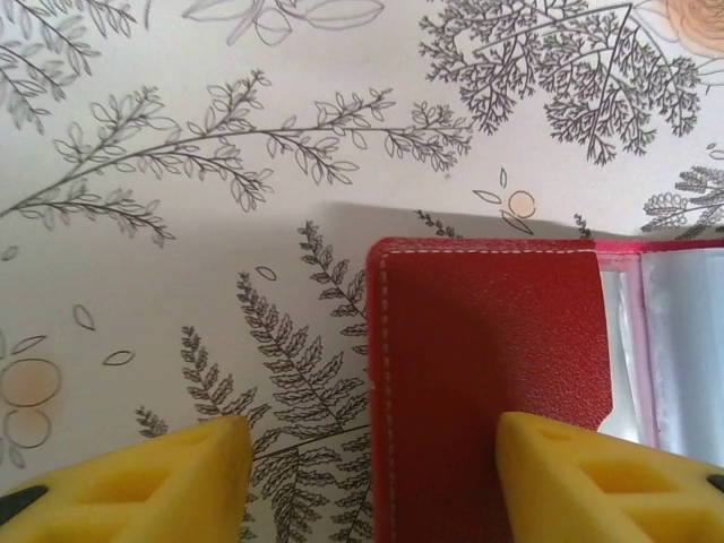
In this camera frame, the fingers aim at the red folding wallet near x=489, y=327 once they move up.
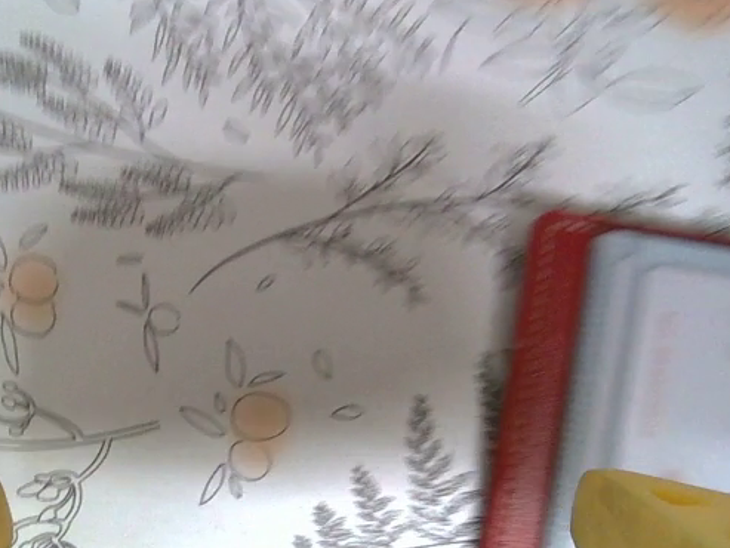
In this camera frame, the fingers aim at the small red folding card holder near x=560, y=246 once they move up.
